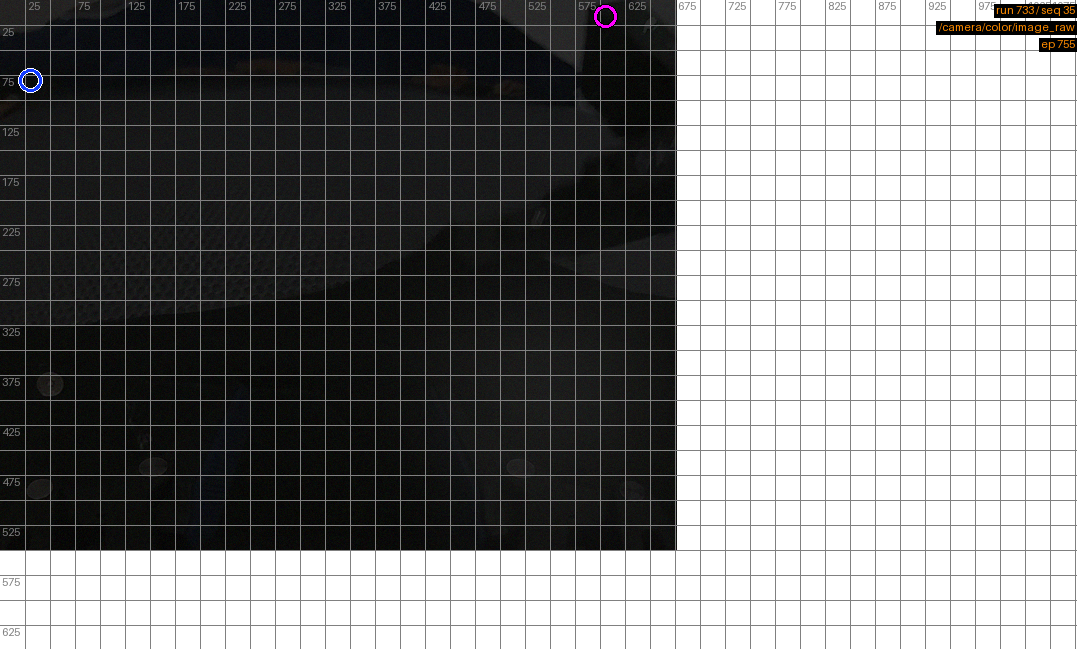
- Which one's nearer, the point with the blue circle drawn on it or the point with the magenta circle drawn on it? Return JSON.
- {"value": "point with the magenta circle drawn on it"}
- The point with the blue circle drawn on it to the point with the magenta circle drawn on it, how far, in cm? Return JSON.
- {"value_cm": 44.6}
